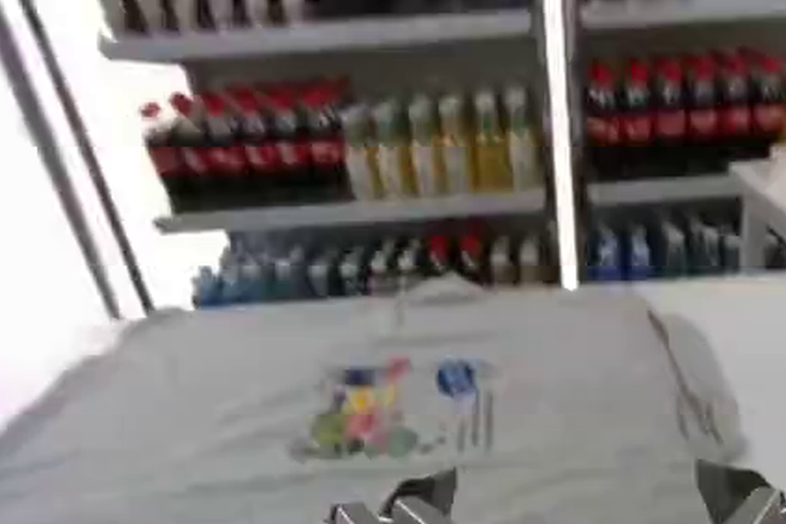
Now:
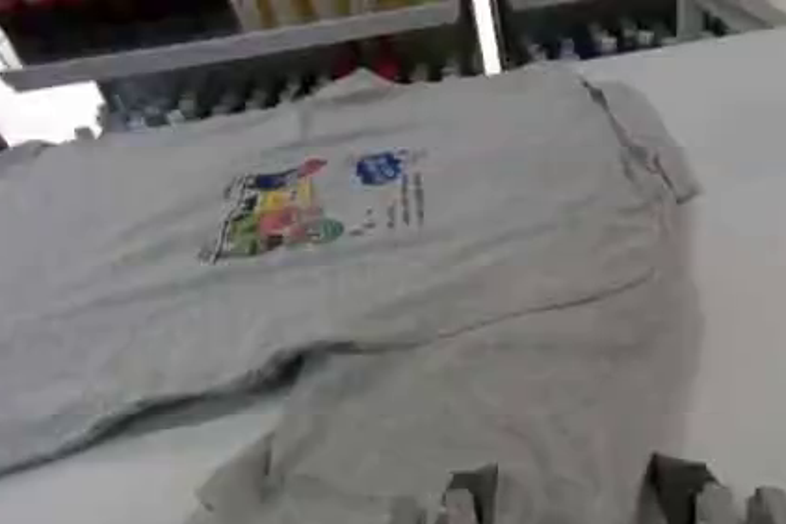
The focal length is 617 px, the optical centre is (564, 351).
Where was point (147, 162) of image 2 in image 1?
[259, 341]
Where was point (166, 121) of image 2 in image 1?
[275, 271]
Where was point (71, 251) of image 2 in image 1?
[183, 429]
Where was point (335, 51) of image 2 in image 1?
[429, 222]
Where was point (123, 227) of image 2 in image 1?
[230, 409]
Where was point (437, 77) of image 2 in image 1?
[516, 258]
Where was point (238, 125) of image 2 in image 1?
[340, 313]
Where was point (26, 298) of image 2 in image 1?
[139, 474]
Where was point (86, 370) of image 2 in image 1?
out of view
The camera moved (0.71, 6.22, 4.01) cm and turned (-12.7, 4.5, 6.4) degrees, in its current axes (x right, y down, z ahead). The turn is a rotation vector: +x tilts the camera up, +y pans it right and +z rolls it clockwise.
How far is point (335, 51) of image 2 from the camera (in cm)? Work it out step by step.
Same point in image 1: (429, 222)
Lens distortion: small
With the camera's turn undone = (429, 222) rotated by (12.7, -4.5, -6.4) degrees = (342, 86)
Disparity in y = 86 - 51 = 35 px
Pixels from centre = 86 - 351 = -265 px
Depth = (focal length * move down - pixels from centre * move ahead) / disparity = (617 * 6.22 - (-265) * 4.01) / 35 = (3837.74 - (-1062.65)) / 35 = 4900.39 / 35 = 140.0 cm
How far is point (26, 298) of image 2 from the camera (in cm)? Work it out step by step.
Same point in image 1: (139, 474)
Lens distortion: too large to triangulate
Depth ≈ 38.7 cm
